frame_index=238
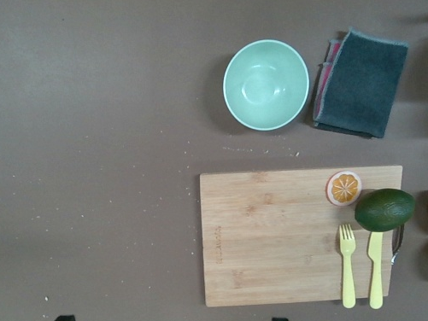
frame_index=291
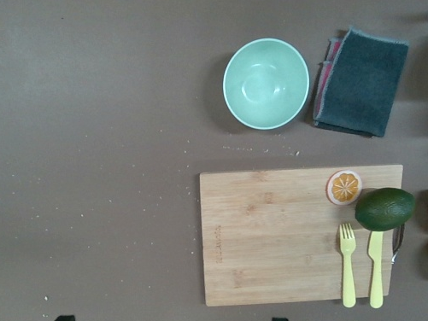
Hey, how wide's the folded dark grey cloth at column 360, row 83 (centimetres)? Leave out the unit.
12.0

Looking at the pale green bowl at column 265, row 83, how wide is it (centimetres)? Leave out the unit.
12.1

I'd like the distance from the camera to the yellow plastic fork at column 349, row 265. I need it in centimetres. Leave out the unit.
56.6

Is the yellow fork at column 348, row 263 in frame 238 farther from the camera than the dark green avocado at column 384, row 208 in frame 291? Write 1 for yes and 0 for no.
1

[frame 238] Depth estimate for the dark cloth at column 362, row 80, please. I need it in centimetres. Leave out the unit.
49.4

